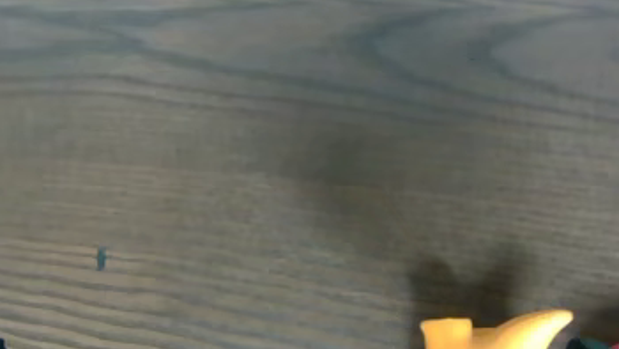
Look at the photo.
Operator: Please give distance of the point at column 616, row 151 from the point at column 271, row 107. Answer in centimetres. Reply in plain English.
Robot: Close to 23 cm.
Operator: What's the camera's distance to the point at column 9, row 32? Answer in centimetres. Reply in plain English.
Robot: 46 cm.
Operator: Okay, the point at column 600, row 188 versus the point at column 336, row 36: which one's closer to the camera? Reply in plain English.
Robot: The closer one is the point at column 600, row 188.
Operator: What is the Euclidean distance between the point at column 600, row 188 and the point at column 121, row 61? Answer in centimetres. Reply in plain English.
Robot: roughly 35 cm
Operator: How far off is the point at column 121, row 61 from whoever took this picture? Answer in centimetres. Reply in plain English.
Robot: 44 cm, roughly.
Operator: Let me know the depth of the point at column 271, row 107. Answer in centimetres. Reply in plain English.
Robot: Approximately 42 cm.
